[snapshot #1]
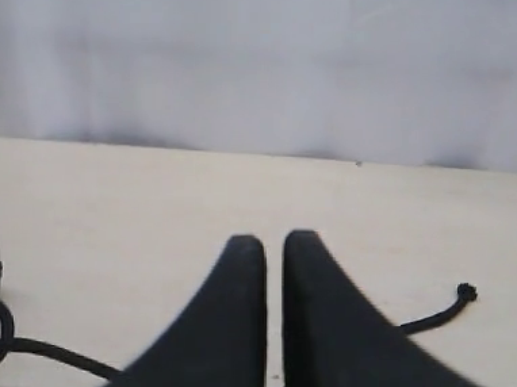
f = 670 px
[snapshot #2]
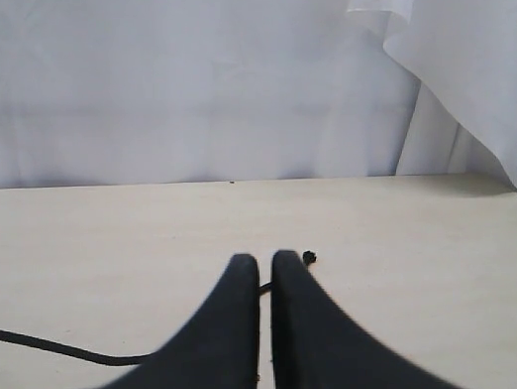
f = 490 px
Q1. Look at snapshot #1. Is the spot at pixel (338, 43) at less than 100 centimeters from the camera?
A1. Yes

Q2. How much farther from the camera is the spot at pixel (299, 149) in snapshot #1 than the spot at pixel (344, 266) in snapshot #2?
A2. 19.6 centimeters

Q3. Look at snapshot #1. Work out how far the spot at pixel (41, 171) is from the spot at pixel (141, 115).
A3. 12.5 centimeters

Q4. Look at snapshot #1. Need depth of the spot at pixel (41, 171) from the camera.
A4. 68.0 centimeters

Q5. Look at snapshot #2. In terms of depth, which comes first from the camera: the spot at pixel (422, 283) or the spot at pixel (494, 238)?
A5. The spot at pixel (422, 283)

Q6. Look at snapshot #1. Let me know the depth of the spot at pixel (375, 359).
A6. 7.6 centimeters

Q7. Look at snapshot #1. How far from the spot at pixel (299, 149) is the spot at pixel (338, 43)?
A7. 13.1 centimeters

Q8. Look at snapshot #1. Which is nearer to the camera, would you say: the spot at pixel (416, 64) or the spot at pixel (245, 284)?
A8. The spot at pixel (245, 284)

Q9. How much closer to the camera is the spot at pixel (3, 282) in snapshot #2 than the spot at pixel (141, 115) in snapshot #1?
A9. 24.3 centimeters

